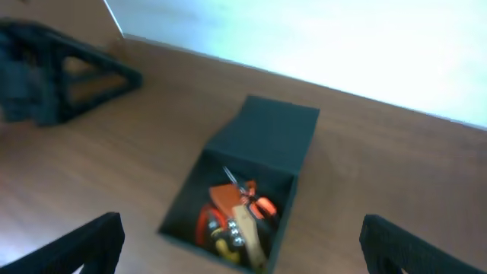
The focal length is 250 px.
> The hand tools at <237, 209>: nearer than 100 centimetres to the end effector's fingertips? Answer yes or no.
yes
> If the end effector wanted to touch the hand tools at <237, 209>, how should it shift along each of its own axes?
1.0 centimetres to the left, 25.2 centimetres down, 29.8 centimetres forward
